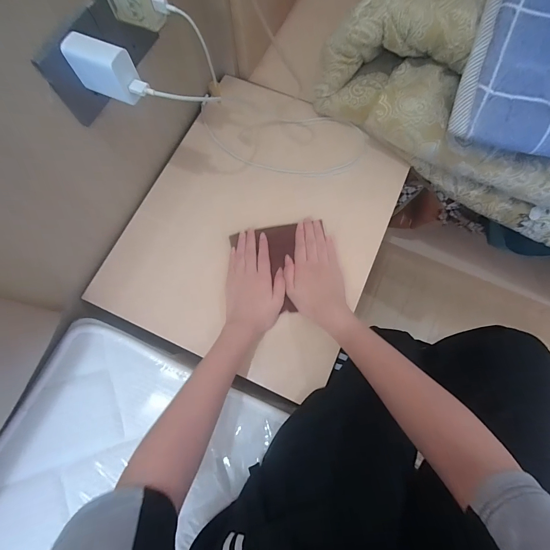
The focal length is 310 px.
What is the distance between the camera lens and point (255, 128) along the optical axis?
56.8 centimetres

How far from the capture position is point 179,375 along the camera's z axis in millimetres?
440

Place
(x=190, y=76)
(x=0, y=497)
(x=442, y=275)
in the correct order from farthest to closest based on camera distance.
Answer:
(x=442, y=275) > (x=190, y=76) > (x=0, y=497)

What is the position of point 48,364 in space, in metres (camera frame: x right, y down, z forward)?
(-0.327, 0.130, 0.443)

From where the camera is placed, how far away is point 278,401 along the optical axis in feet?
1.434

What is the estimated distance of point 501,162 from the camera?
45.4 centimetres

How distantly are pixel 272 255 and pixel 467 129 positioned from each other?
12.20 inches

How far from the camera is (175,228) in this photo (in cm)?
50.5

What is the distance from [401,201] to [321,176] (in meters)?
0.294

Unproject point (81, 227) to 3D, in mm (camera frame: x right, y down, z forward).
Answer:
(-269, -66, 426)

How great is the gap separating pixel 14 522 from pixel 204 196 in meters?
0.509

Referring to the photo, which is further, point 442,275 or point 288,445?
point 442,275

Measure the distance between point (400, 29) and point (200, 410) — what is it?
55.2 cm

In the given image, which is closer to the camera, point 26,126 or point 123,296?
point 26,126

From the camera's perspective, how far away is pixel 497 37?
1.240 ft

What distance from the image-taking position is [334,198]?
1.874ft

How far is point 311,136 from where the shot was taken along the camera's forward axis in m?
0.564

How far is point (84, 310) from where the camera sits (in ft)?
1.583

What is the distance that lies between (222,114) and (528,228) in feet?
1.940

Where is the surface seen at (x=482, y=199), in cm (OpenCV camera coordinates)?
(35.9, -13.0, 53.0)

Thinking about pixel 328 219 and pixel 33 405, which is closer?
pixel 33 405

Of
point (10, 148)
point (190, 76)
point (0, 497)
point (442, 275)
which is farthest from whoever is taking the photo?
point (442, 275)

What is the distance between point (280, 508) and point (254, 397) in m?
0.134
